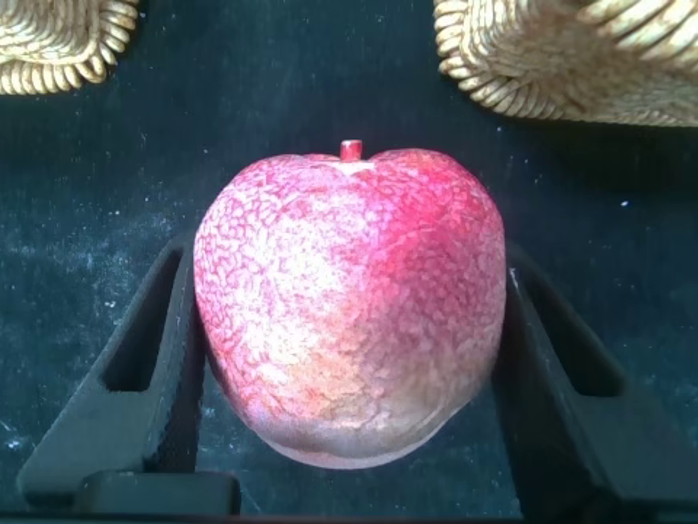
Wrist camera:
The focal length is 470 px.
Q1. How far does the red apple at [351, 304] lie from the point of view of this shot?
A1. 0.079 m

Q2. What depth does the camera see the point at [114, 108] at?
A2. 0.124 m

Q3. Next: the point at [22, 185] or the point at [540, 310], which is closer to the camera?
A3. The point at [540, 310]

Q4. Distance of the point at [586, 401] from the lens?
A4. 0.083 m

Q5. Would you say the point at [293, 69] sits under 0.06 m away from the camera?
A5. Nope

